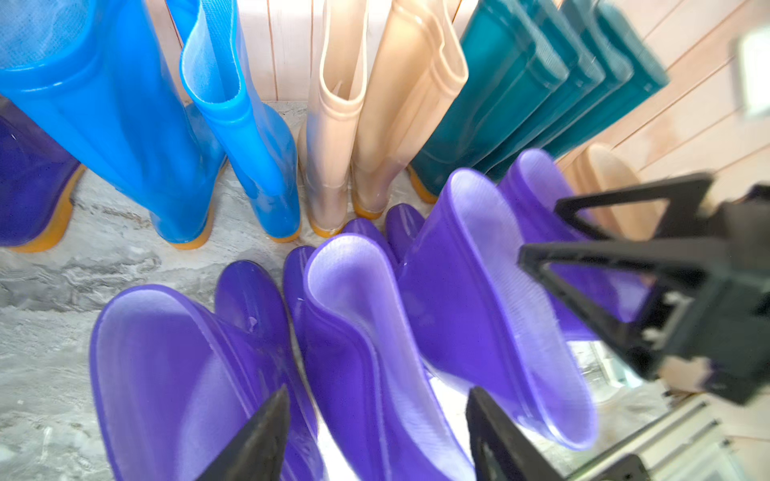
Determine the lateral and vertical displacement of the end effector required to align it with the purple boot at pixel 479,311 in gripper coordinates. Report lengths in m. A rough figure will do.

0.07 metres to the right, then 0.03 metres down

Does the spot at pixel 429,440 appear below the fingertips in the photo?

yes

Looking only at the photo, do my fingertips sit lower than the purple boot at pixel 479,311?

yes

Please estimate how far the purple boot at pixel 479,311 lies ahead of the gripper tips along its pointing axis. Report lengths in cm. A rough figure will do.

~8 centimetres

